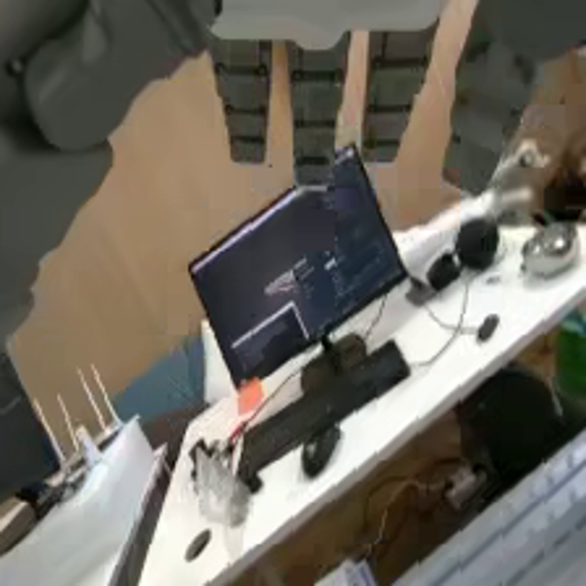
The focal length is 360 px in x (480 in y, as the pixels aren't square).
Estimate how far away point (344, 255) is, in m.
1.000
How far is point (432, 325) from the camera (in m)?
0.894
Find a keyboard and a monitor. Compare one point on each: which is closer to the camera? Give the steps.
Keyboard: at (325, 406), depth: about 84.9 cm
Monitor: at (296, 270), depth: about 100.8 cm
Compare the depths: 84.9 < 100.8
Answer: keyboard
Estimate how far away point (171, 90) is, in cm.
252.9
